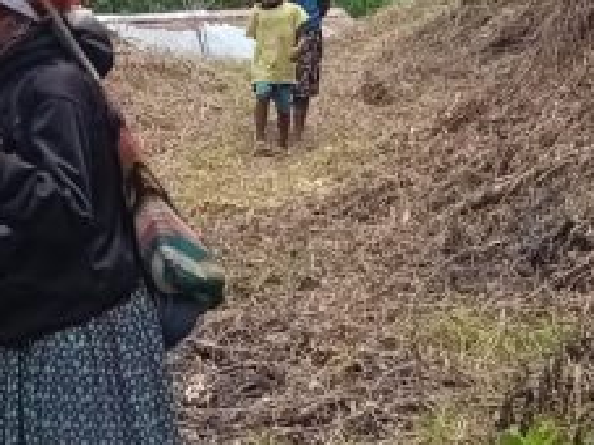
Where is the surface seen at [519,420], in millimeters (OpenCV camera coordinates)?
(558, 498, 4417)

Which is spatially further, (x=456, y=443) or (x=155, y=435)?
(x=456, y=443)

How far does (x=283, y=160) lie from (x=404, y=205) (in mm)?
2336

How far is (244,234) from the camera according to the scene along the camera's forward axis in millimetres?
7227

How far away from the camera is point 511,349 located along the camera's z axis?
5198 mm

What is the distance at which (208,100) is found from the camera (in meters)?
12.4

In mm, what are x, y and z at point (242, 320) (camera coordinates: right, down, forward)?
(-187, 331, 5754)

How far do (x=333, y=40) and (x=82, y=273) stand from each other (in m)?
13.7

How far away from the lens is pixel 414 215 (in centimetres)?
700

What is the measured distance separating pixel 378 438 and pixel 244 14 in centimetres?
1311

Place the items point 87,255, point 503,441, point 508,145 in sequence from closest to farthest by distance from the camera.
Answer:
point 87,255 → point 503,441 → point 508,145

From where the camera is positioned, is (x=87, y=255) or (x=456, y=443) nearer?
(x=87, y=255)

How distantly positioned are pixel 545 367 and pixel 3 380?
6.12ft

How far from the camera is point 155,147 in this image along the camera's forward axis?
10.2 m

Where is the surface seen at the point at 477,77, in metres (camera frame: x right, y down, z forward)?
(1.11, -0.90, 10.64)

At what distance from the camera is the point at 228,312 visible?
5.91 meters

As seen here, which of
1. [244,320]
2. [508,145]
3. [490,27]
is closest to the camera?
[244,320]

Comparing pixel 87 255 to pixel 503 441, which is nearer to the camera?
pixel 87 255

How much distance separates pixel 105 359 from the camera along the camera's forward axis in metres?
3.01

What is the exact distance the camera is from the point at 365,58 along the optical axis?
13.9 m

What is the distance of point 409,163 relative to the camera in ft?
25.9

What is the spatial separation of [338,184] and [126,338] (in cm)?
516

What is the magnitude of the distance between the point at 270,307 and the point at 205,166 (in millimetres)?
3518
